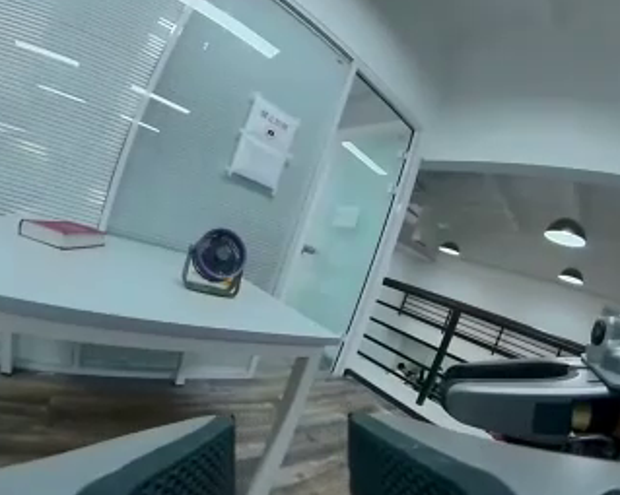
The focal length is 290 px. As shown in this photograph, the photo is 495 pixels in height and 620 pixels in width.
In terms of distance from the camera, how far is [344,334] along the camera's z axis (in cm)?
266.7

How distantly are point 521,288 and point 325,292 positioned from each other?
4.036 meters

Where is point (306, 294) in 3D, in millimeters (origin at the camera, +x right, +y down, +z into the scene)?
(-33, 413, 2567)

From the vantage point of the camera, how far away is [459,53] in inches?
111.60

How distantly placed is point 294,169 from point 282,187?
14.7 cm

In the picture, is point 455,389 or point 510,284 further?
point 510,284

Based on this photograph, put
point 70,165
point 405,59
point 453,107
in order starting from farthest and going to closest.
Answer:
point 453,107
point 405,59
point 70,165

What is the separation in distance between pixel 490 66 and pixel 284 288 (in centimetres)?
296.9

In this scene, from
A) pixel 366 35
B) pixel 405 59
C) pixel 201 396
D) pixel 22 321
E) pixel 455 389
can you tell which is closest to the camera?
pixel 455 389

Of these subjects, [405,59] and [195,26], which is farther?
[405,59]

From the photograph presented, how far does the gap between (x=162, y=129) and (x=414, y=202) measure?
4343 mm

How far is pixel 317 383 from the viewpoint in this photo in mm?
2272

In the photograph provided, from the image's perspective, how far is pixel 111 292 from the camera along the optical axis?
1.800 feet

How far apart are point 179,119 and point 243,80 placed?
452 mm

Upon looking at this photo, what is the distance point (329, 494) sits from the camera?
3.467 ft

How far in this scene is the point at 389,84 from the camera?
233.0 centimetres

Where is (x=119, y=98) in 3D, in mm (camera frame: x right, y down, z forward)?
(-888, -733, 1175)

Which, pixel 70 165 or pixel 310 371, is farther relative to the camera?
pixel 70 165

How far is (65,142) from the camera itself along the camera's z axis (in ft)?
3.475

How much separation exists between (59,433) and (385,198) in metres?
2.860

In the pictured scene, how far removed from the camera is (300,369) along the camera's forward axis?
2.651 feet

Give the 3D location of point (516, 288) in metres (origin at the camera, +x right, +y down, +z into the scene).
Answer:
(3.651, 0.654, 4.598)

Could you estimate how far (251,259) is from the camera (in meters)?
1.822
